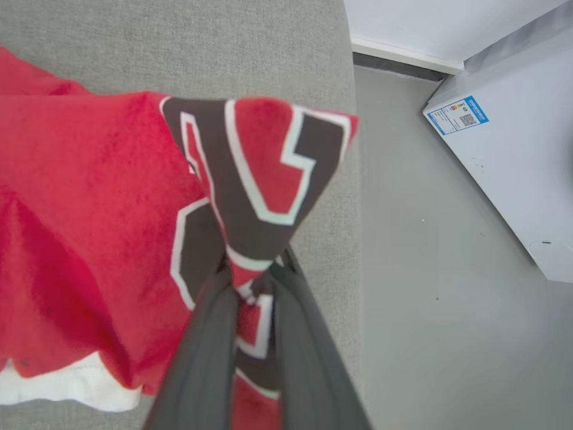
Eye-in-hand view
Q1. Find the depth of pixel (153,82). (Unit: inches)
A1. 6.6 inches from the camera.

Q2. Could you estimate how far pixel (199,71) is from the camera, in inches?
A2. Approximately 7.2 inches.

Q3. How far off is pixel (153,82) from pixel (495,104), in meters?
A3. Straight line: 0.735 meters.

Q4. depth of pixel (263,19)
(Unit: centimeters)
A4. Depth: 21.1 centimeters.

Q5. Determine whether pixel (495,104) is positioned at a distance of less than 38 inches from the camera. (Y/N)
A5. Y.

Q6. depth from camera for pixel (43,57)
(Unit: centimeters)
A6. About 14.1 centimeters.

